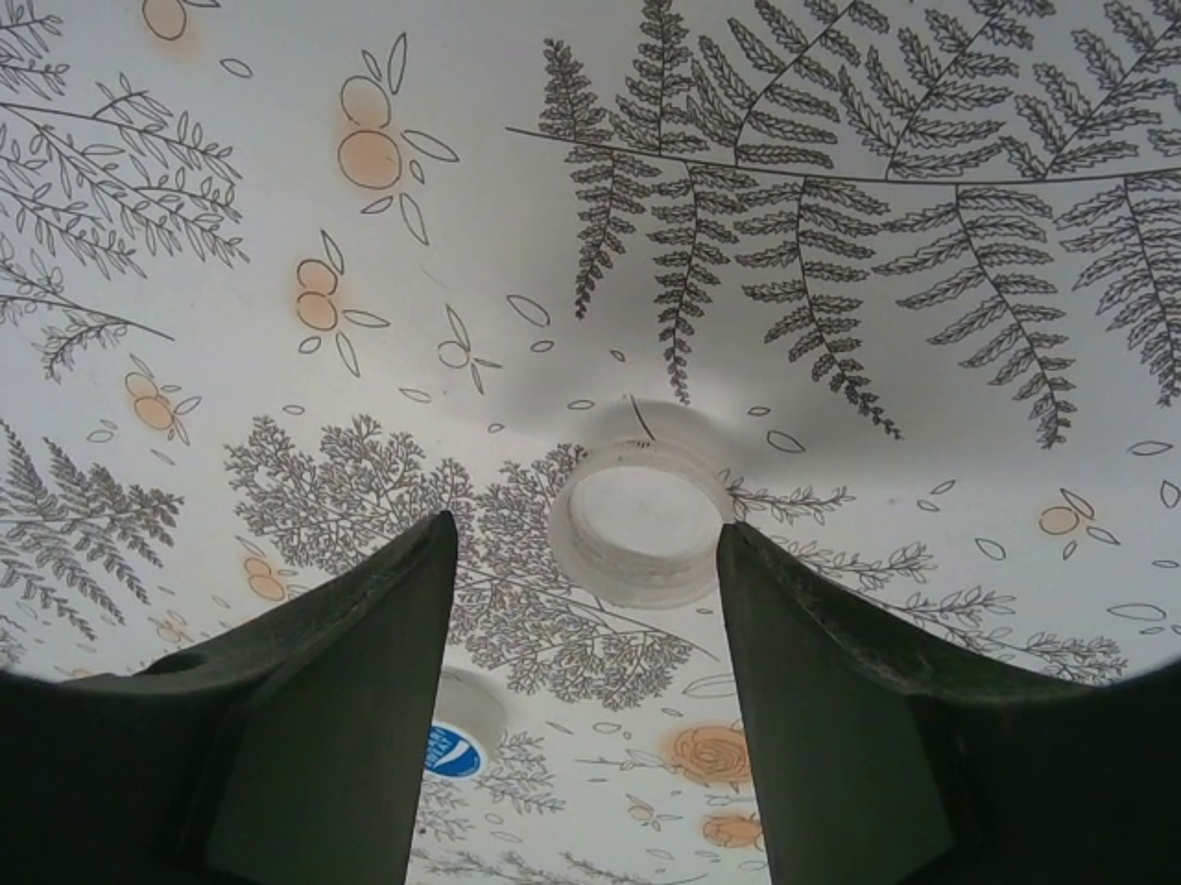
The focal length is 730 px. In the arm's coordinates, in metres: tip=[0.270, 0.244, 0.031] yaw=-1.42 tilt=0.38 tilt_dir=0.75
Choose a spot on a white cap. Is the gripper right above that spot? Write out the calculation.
White cap: at (643, 520)
Going straight down, the gripper lands at: (604, 482)
Gap right in the picture ≈ 0.009 m
Gap up in the picture ≈ -0.009 m
Picture right, in the arm's axes = (cos(yaw), sin(yaw)) = (cos(-1.42), sin(-1.42)) = (0.150, -0.989)
Picture up, in the arm's axes = (-sin(yaw), cos(yaw)) = (0.989, 0.150)
Move = gap right × picture right + gap up × picture up = 0.009 × (0.150, -0.989) + (-0.009) × (0.989, 0.150) = (-0.008, -0.010) m
Goal = tip + move = (0.270, 0.244) + (-0.008, -0.010) = (0.262, 0.234) m
Distance to move = √((-0.008)² + (-0.010)²) = 0.013 m
Lined up (within 0.02 m)? 0.013 < 0.02, so yes
